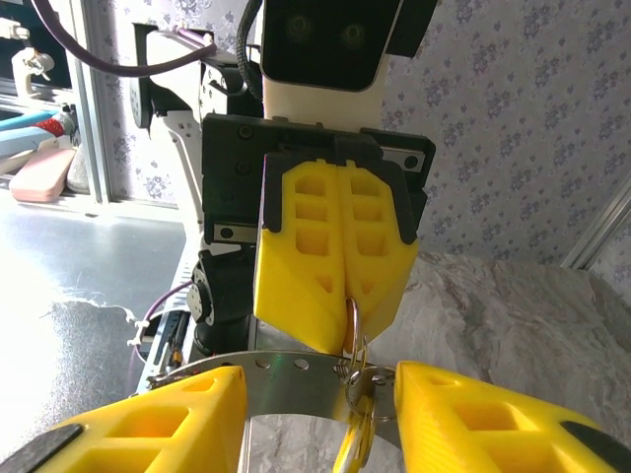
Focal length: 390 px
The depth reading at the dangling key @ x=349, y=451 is 4.3 inches.
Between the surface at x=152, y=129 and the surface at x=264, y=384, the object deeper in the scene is the surface at x=152, y=129.
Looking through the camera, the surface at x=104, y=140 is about 25.3 inches away.
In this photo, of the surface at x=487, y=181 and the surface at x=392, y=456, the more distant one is the surface at x=487, y=181.
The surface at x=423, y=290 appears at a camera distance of 26.5 inches.
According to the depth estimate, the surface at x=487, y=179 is 29.7 inches from the camera.
